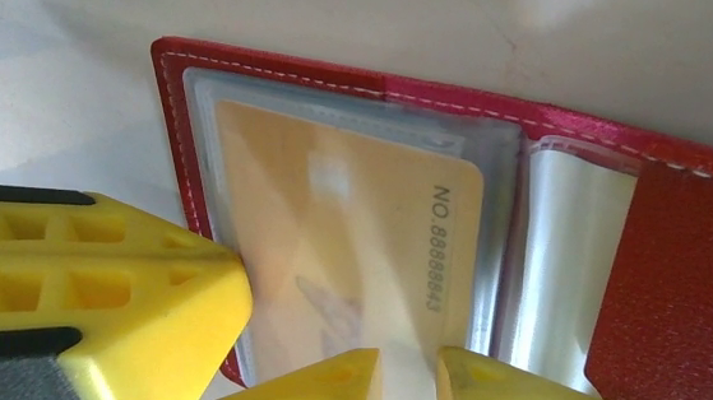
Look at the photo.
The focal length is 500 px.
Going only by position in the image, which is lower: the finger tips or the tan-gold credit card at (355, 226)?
In the image, the finger tips appear lower than the tan-gold credit card at (355, 226).
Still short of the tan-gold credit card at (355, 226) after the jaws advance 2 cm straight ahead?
No
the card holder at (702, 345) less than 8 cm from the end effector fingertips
Yes
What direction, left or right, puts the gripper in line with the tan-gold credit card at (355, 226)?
Going by the photo, left.
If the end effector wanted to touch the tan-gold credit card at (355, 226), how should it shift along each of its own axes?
The gripper should go 1.0 cm to the left, 2.7 cm up and 0.8 cm forward.
